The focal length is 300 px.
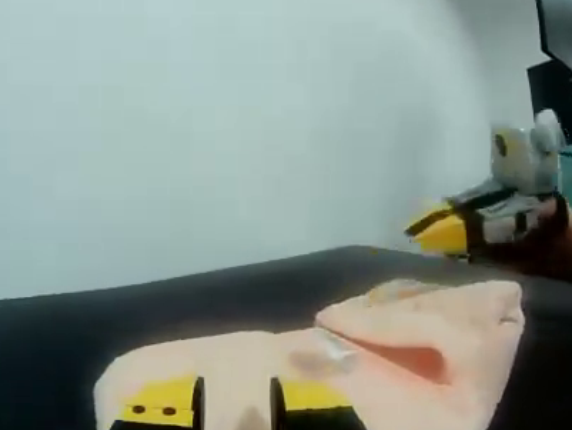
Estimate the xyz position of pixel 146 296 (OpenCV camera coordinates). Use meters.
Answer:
(-0.187, 0.108, 0.366)

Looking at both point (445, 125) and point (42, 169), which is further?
point (445, 125)

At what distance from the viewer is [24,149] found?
0.992ft

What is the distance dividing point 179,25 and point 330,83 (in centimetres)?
36.1

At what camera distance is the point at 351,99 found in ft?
2.29

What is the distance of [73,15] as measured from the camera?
1.040 ft

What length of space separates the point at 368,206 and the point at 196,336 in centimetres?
61.9

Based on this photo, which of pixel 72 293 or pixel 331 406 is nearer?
pixel 331 406

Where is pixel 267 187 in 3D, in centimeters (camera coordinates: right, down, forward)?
(-3.5, -5.3, 58.5)

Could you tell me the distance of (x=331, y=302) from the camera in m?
0.37

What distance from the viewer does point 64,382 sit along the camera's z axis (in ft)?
0.50

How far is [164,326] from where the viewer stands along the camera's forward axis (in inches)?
10.89

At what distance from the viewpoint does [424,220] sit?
0.28 metres

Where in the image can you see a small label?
(331, 350)

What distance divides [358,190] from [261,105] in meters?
0.33

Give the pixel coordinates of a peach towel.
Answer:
[410, 343]

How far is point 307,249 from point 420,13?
0.91 m

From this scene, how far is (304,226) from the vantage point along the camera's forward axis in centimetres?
65.3

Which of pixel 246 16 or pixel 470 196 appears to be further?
pixel 246 16
